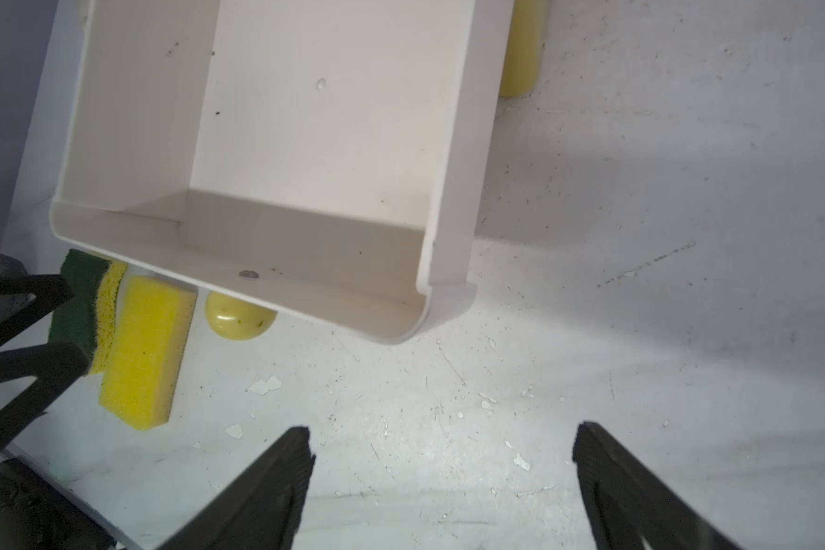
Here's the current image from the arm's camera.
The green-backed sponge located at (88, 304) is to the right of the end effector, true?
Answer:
no
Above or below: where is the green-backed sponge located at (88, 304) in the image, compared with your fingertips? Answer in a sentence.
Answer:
The green-backed sponge located at (88, 304) appears above the fingertips in the image.
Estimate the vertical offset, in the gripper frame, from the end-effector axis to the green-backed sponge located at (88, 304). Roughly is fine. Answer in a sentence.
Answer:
The up/down move of the end effector in its own frame that lines it up with the green-backed sponge located at (88, 304) is 0.09 m down.
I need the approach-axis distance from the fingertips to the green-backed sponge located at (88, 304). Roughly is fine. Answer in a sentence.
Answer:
In the pointing direction, the distance still to close between the jaws and the green-backed sponge located at (88, 304) is 0.20 m.
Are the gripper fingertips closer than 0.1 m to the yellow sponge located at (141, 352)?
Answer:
no
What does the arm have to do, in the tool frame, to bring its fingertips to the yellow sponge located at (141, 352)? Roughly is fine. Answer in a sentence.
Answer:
In the tool frame, the offset from the fingertips to the yellow sponge located at (141, 352) is 0.27 m left, 0.11 m down and 0.15 m forward.
